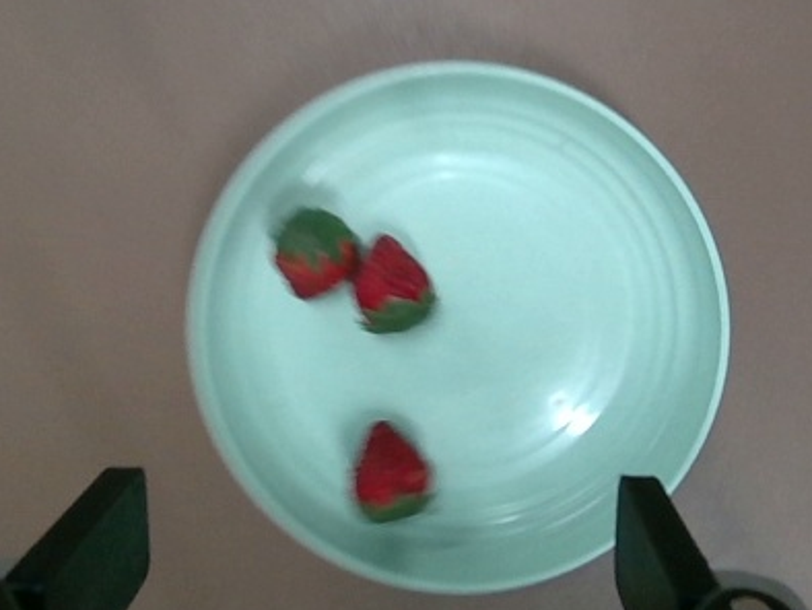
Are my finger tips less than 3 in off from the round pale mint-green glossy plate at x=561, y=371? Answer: nope
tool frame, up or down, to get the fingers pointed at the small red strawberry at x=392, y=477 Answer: down
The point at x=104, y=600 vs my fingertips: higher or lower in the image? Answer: lower
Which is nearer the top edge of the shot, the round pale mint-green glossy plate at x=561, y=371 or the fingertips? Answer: the round pale mint-green glossy plate at x=561, y=371
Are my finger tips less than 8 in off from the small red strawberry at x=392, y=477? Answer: yep
